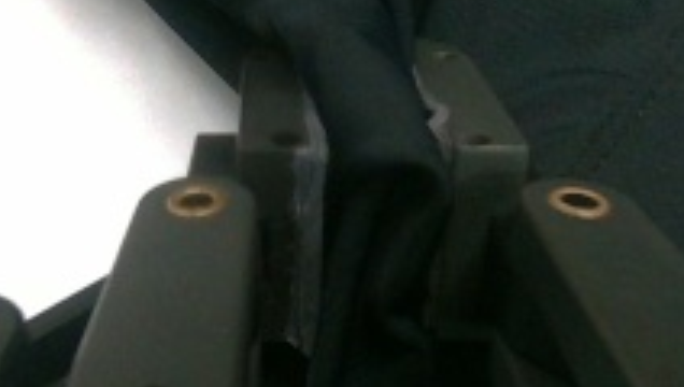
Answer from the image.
Prompt: Locate the black garment and estimate the distance from the camera (cm).
Response: x=379, y=104, 8.5cm

Prompt: I want to know how far the surface at x=253, y=17 is from the camera.
Response: about 10.6cm

Prompt: How far away from the viewer does the surface at x=585, y=378 sit?
Response: about 6.3cm

